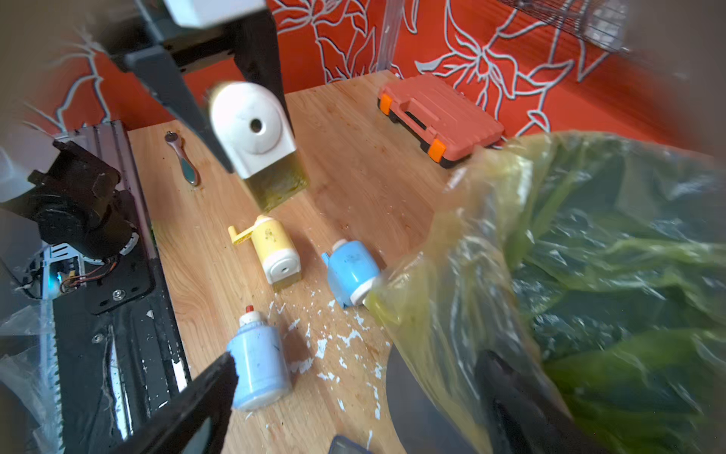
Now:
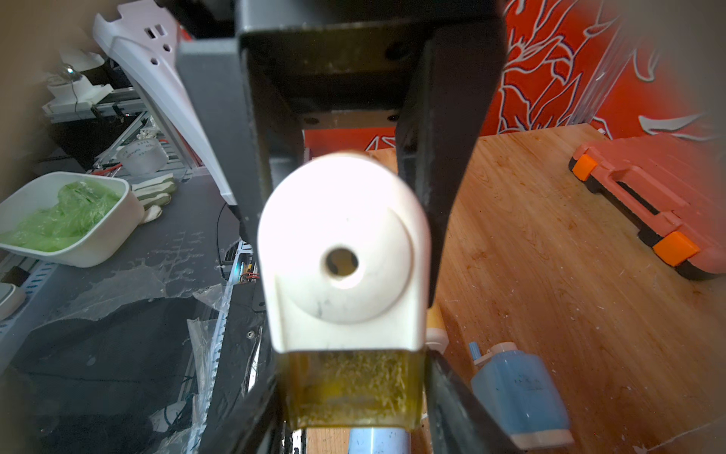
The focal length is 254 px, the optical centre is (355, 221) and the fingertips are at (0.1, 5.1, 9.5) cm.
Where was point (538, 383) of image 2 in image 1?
[359, 256]
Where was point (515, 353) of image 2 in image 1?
[345, 244]
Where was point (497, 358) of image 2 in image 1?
[334, 252]
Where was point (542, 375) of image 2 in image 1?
[361, 250]
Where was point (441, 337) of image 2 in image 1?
[291, 255]
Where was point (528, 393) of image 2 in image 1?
[353, 264]
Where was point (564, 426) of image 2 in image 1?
[376, 275]
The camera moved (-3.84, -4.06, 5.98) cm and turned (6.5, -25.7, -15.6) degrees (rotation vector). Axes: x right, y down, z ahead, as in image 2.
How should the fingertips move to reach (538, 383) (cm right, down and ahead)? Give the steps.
Same point in image 1: (359, 256)
Lens distortion: small, but non-square pixels can throw off triangulation
Estimated depth ≈ 23.1 cm
Right of the camera ≈ 16.7 cm
Down from the camera ≈ 13.8 cm
Offset = (right, down, depth) - fingertips = (16.7, 13.8, 23.1) - (0.1, 5.1, 9.5) = (16.6, 8.7, 13.6) cm
Is that point where the fingertips would close? no
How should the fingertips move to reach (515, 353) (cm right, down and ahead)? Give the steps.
Same point in image 1: (345, 244)
Lens distortion: small, but non-square pixels can throw off triangulation
Estimated depth ≈ 25.4 cm
Right of the camera ≈ 16.1 cm
Down from the camera ≈ 12.4 cm
Offset = (right, down, depth) - fingertips = (16.1, 12.4, 25.4) - (0.1, 5.1, 9.5) = (16.0, 7.3, 15.9) cm
Is that point where the fingertips would close? no
